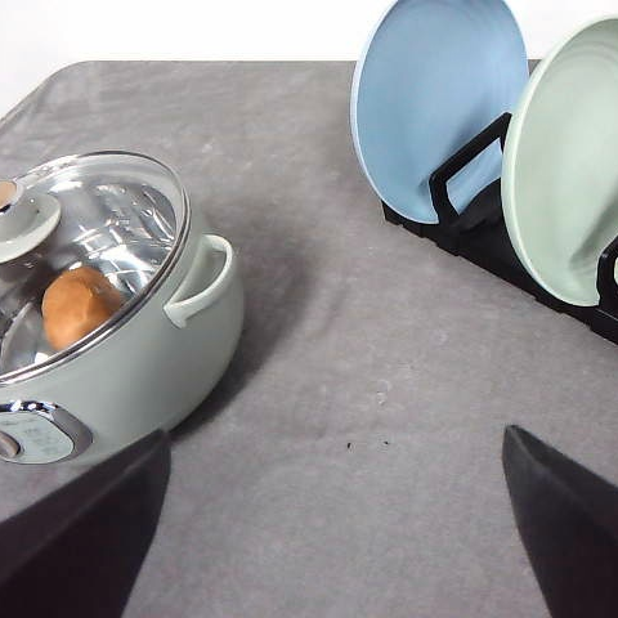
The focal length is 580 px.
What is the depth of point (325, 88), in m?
0.77
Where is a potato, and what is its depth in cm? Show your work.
Pixel: (79, 305)
Edge pixels: (41, 327), (107, 279)
Span in pixels = sqrt((107 - 41)^2 + (327 - 279)^2) = 82 px
True span ≈ 6.3 cm
Distance = focal length * true span / span in pixels = 580 * 6.3 / 82 = 44.6 cm
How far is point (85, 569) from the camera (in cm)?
8.9
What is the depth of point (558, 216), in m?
0.43
